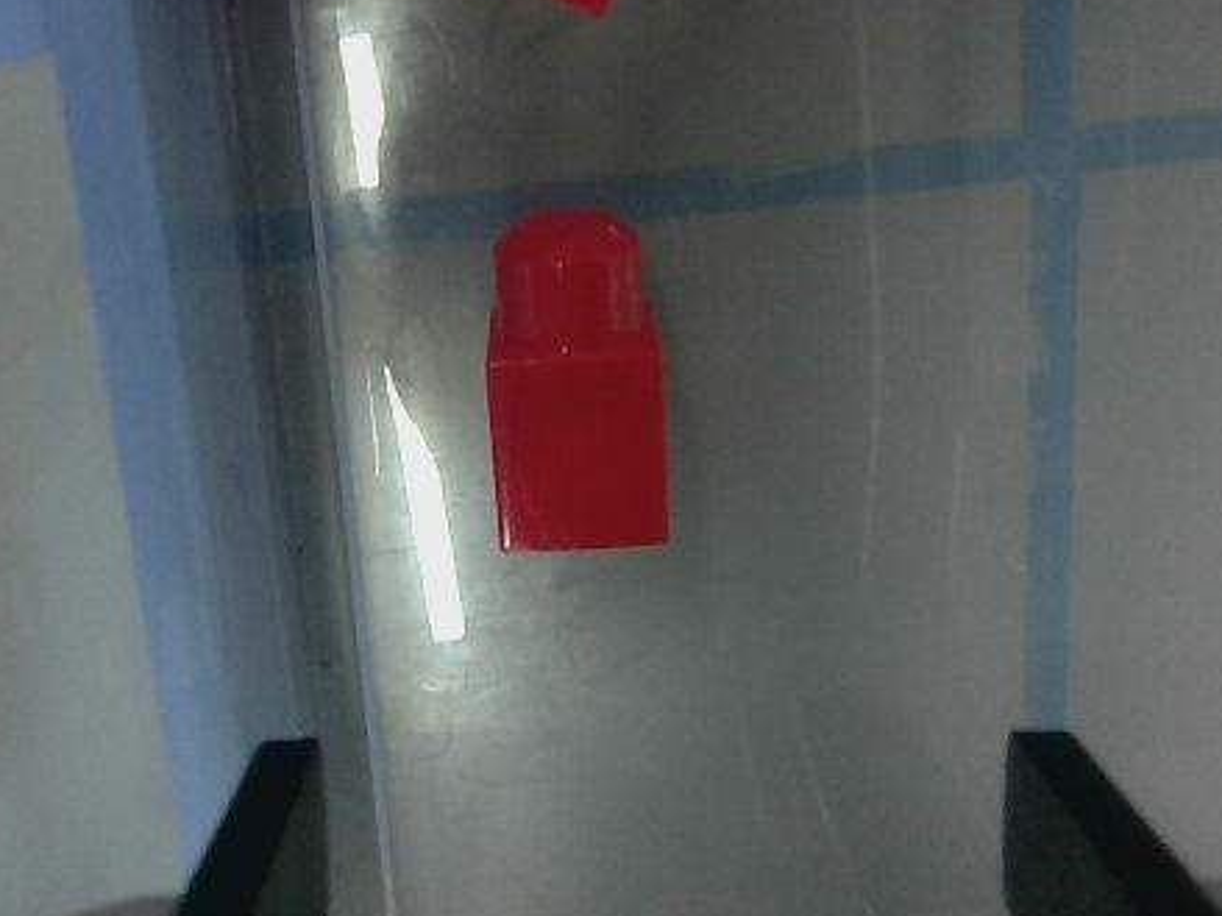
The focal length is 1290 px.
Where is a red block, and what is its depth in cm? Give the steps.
Position in the image: (580, 416)
Opposite edges: (569, 212), (583, 548)
Apparent span = sqrt((583 - 569)^2 + (548 - 212)^2) = 336 px
Physical span: about 6.0 cm
Distance = focal length * physical span / apparent span = 1290 * 6.0 / 336 = 23.0 cm
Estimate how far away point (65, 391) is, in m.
0.176
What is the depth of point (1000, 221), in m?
0.253
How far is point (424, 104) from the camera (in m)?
0.242
